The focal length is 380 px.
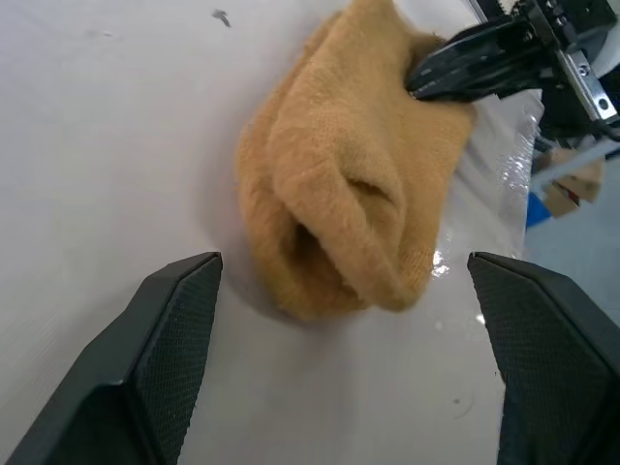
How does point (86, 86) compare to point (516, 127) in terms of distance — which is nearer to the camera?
point (86, 86)

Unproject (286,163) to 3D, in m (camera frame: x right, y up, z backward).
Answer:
(-0.006, 0.018, -0.094)

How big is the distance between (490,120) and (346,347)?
0.206 m

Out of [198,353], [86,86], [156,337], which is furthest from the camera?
[86,86]

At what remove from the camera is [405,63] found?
0.612ft

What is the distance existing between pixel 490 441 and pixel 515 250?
10.5cm

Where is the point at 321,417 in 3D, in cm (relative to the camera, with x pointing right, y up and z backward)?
(0.3, -5.0, -10.5)

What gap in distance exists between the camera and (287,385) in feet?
0.335

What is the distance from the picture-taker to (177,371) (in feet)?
0.231

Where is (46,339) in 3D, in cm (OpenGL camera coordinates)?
(-5.3, -2.1, -7.7)

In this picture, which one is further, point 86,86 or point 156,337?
point 86,86

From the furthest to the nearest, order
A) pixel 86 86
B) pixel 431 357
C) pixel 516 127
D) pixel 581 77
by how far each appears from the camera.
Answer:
pixel 516 127 → pixel 581 77 → pixel 431 357 → pixel 86 86

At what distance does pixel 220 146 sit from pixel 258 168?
0.072 ft

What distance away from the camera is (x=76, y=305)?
0.269ft

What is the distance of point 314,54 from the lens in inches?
5.56

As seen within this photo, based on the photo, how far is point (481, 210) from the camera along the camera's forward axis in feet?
0.658

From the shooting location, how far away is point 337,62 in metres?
0.139

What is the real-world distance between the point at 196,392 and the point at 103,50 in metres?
0.100

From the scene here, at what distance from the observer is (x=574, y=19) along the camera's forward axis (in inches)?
7.04

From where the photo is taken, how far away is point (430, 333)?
0.142m

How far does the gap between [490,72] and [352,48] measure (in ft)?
0.274

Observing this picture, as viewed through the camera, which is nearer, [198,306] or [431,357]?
[198,306]

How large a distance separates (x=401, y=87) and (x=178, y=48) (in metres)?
0.105
